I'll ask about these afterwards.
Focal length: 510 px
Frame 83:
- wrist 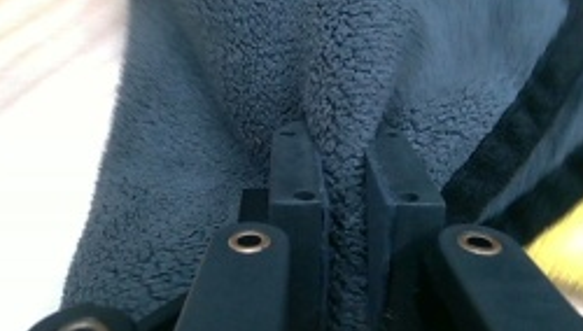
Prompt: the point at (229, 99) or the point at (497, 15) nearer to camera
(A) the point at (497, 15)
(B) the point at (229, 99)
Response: (B) the point at (229, 99)

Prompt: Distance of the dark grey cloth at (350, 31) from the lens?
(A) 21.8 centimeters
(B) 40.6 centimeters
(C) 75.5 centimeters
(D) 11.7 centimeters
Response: (D) 11.7 centimeters

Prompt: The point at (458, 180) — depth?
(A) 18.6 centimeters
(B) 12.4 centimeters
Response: (B) 12.4 centimeters

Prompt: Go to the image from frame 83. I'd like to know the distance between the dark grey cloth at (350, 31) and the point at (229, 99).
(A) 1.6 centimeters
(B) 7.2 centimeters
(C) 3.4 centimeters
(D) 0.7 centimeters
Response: (C) 3.4 centimeters

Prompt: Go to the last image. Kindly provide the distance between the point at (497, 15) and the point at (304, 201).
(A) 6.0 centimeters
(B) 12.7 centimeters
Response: (B) 12.7 centimeters

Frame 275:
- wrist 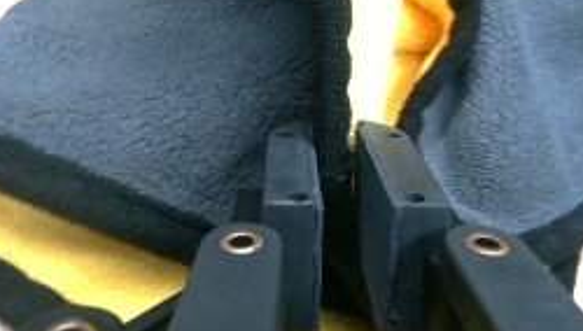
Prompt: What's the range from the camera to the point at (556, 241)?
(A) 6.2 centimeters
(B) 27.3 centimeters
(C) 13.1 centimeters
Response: (C) 13.1 centimeters

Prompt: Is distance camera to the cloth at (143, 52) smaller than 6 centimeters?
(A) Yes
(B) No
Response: (B) No

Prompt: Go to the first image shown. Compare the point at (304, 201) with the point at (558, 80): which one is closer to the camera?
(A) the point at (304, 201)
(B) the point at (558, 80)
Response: (A) the point at (304, 201)

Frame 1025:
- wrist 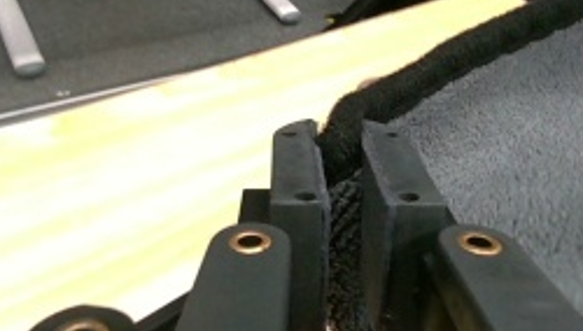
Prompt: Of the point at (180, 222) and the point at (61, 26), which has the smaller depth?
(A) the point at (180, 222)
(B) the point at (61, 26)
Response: (A) the point at (180, 222)

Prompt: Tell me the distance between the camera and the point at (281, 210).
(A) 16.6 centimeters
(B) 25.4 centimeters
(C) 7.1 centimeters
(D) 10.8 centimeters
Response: (C) 7.1 centimeters

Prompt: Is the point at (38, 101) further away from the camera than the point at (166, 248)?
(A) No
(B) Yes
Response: (B) Yes

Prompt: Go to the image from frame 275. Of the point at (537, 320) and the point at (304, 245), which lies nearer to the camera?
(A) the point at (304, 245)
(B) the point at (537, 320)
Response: (B) the point at (537, 320)

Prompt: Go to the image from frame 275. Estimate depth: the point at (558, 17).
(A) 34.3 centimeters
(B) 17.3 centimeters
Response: (B) 17.3 centimeters

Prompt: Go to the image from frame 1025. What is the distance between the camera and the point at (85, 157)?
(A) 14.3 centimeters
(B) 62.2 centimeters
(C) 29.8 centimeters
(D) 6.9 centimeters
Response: (C) 29.8 centimeters

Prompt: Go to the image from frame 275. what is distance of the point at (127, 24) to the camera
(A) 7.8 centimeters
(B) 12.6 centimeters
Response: (B) 12.6 centimeters

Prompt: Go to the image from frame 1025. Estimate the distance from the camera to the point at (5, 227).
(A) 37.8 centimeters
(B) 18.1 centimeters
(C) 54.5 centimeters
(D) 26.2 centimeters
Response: (D) 26.2 centimeters

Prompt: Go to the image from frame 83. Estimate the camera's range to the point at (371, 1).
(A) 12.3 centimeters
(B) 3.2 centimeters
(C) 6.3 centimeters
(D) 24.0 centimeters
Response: (A) 12.3 centimeters

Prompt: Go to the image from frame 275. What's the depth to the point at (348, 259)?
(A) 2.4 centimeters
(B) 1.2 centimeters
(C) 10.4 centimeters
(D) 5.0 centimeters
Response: (C) 10.4 centimeters

